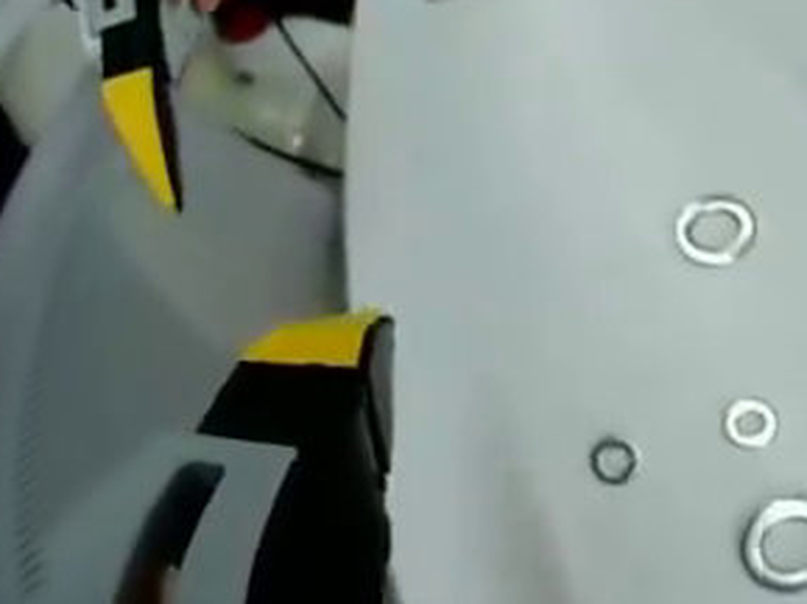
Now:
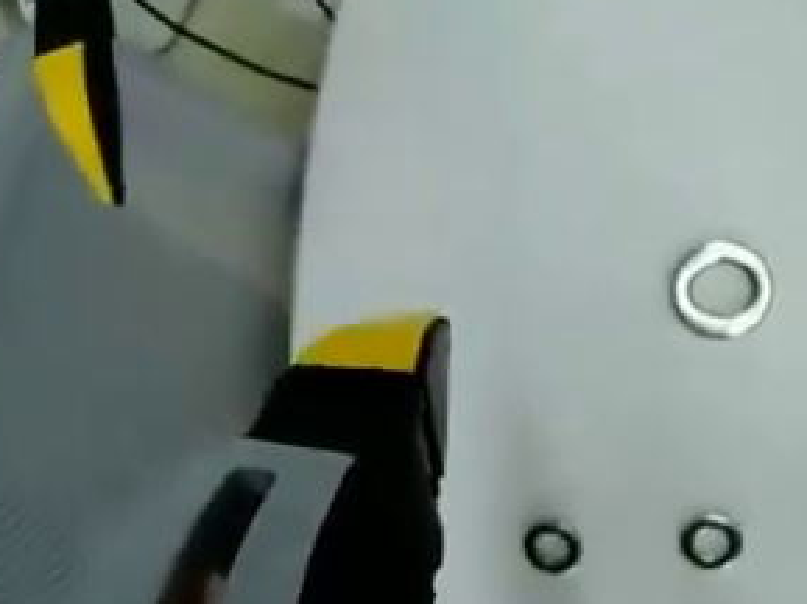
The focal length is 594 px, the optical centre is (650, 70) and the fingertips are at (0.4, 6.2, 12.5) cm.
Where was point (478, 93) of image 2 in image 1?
[495, 118]
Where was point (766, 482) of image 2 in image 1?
[785, 368]
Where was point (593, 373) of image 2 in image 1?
[622, 309]
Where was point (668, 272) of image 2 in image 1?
[668, 222]
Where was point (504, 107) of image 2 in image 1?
[517, 125]
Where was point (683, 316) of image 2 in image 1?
[685, 253]
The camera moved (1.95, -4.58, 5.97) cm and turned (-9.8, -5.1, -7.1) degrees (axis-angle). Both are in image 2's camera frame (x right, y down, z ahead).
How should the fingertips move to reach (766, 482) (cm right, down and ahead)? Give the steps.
In image 1: (785, 368)
Lens distortion: too large to triangulate
Estimated depth ≈ 15.0 cm
Right of the camera ≈ 3.6 cm
Down from the camera ≈ 12.8 cm
From the fingertips = (right, down, depth) − fingertips = (3.6, 12.8, 15.0) − (0.4, 6.2, 12.5) = (3.2, 6.6, 2.5) cm
Between the fingers? no
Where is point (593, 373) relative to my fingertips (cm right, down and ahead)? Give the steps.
In image 1: (622, 309)
Lens distortion: too large to triangulate
Estimated depth ≈ 18.1 cm
Right of the camera ≈ -1.9 cm
Down from the camera ≈ 10.2 cm
From the fingertips = (right, down, depth) − fingertips = (-1.9, 10.2, 18.1) − (0.4, 6.2, 12.5) = (-2.3, 4.0, 5.6) cm
Between the fingers? no
